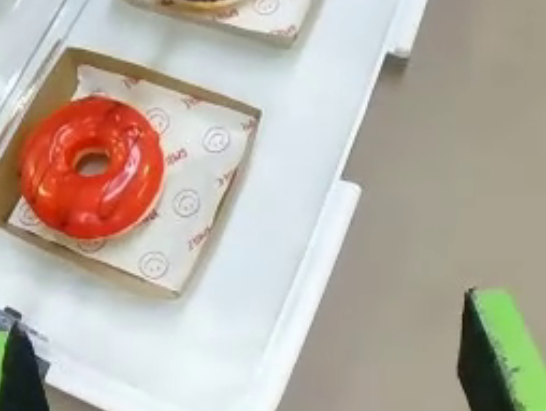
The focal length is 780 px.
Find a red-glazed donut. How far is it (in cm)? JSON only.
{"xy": [78, 205], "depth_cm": 45.7}
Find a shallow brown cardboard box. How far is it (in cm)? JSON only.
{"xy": [1, 211], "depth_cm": 48.3}
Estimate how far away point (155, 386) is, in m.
0.432
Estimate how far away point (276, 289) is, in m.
0.454
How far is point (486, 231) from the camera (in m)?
0.464
